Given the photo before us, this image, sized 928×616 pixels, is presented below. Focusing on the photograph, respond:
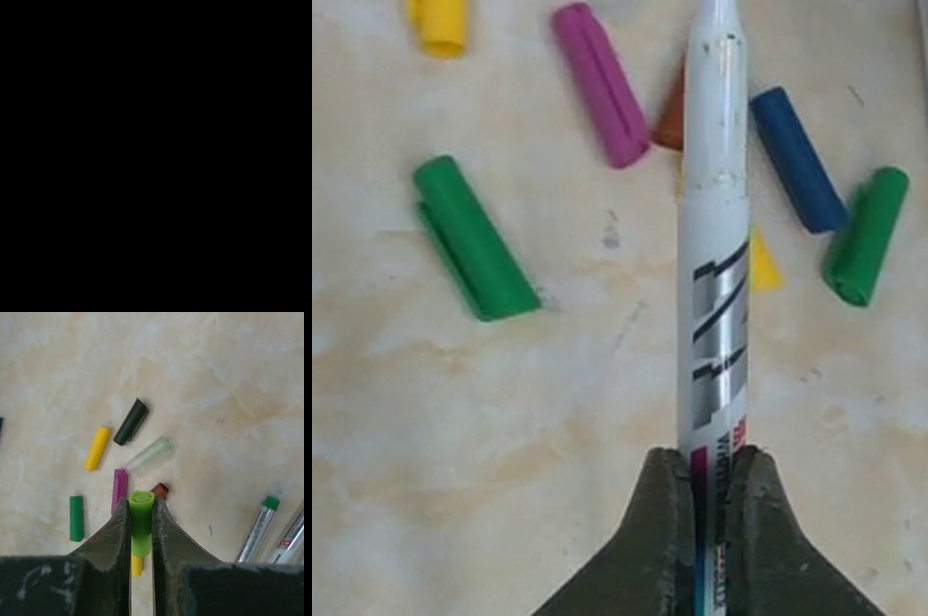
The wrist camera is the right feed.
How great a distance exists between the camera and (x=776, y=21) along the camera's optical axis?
28.5 centimetres

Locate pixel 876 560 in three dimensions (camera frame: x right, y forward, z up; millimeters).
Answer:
(71, 263, -69)

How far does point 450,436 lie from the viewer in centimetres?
23.2

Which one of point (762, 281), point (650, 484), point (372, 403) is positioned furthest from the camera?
point (762, 281)

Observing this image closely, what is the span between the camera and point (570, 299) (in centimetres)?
24.8

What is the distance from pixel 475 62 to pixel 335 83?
0.034m

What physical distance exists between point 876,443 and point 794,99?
0.101 meters

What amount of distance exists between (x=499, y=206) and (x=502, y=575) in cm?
8.9

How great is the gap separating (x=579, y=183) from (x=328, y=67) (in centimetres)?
6.5

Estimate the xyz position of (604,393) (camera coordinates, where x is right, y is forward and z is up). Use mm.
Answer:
(-3, 247, -21)

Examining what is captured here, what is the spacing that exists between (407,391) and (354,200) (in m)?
0.046

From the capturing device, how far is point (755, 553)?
99 mm

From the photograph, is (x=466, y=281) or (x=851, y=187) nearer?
(x=466, y=281)

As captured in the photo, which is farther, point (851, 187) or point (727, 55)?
point (851, 187)

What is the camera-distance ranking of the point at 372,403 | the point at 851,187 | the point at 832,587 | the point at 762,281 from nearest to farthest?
1. the point at 832,587
2. the point at 372,403
3. the point at 762,281
4. the point at 851,187

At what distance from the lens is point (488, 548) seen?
230mm

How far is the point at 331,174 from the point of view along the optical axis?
0.772ft

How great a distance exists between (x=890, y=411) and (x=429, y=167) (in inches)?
5.53

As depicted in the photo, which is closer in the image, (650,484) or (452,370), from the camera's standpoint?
(650,484)

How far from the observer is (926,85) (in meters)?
0.300

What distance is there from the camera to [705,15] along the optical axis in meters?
0.137

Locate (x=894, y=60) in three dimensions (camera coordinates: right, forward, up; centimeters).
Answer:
(8.4, 29.8, 7.6)

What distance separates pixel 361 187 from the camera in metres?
0.237
